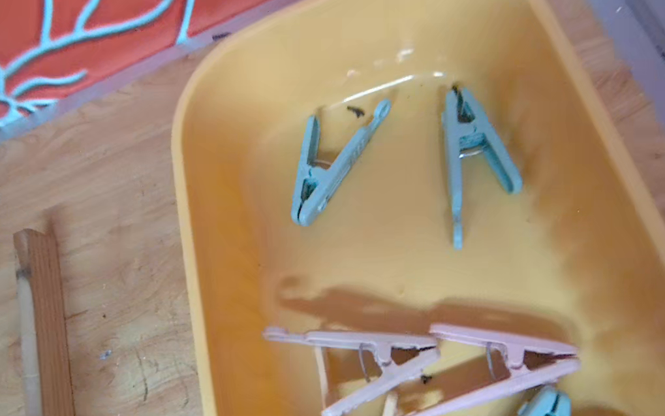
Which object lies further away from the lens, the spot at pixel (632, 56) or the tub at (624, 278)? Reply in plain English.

Ranking the spot at pixel (632, 56) and the tub at (624, 278) by depth, the farther comes out as the spot at pixel (632, 56).

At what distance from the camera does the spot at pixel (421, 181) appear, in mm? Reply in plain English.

Seen from the camera, the spot at pixel (421, 181) lies at a depth of 237 mm.

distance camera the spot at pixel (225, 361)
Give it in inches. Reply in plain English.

The distance between the lens and the spot at pixel (225, 361) is 6.8 in.

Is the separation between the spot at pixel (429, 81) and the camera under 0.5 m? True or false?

True.

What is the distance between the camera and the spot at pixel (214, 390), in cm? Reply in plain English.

The depth of the spot at pixel (214, 390) is 15.8 cm.

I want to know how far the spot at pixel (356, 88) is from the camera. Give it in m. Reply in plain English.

The camera sees the spot at pixel (356, 88) at a depth of 0.255 m.

